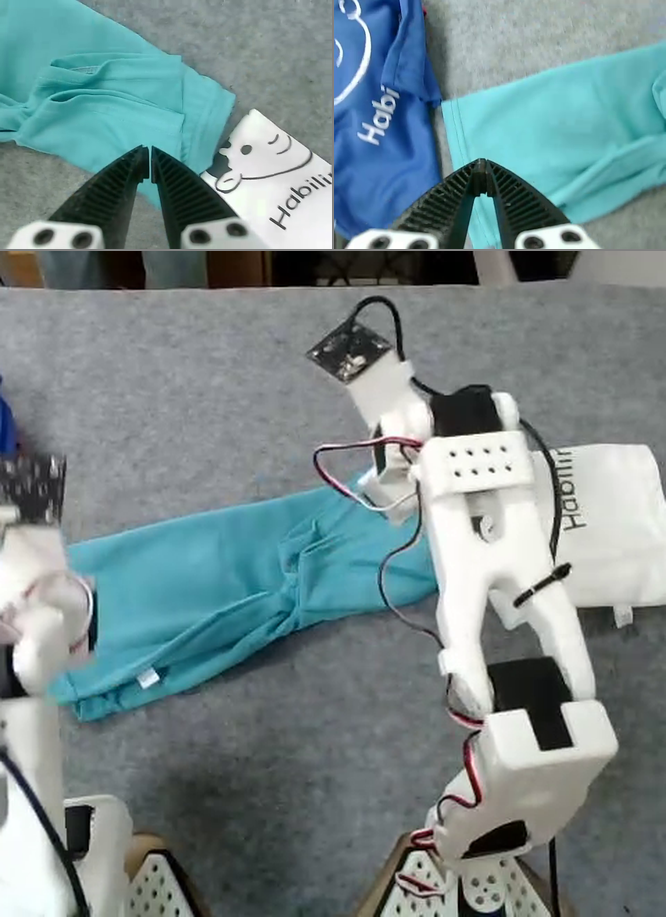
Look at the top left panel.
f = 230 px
**Please report the distance between the lens and the white shirt at 270,176. A rough figure will do.**
It's roughly 22 cm from the lens.

**Please report the distance between the lens and the spot at 132,78. A rough figure will do.**
It's roughly 18 cm from the lens.

**Please report the distance between the lens and the spot at 268,211. A rough figure will do.**
It's roughly 22 cm from the lens.

**Please report the distance between the lens and the spot at 278,71. A rough figure will do.**
It's roughly 21 cm from the lens.

**Please report the distance between the lens and the spot at 57,169. A rough figure will do.**
It's roughly 20 cm from the lens.

**Please report the distance between the lens and the spot at 185,204. A rough figure will do.**
It's roughly 9 cm from the lens.

**how far away is the spot at 171,113 from the camera in this shot
A rough figure will do.**
The spot at 171,113 sits about 18 cm away.

**Find the distance between the spot at 110,135 and the camera. A rough figure will do.**
Roughly 18 cm from the viewpoint.

